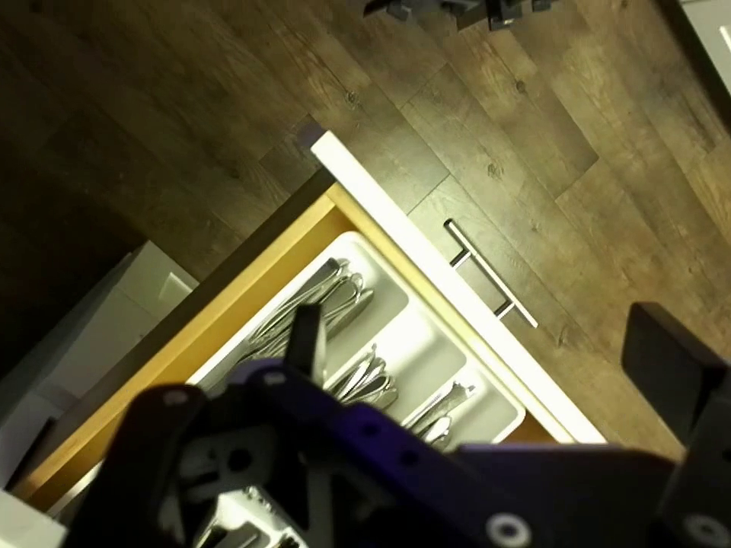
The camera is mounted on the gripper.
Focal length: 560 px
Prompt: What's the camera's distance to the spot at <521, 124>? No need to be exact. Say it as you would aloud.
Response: One hundred twenty-seven centimetres

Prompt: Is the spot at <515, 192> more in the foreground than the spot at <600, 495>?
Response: No

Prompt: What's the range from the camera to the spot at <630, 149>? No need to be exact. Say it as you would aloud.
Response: One hundred thirty-four centimetres

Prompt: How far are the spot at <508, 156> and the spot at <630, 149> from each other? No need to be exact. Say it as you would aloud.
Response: Thirty-two centimetres

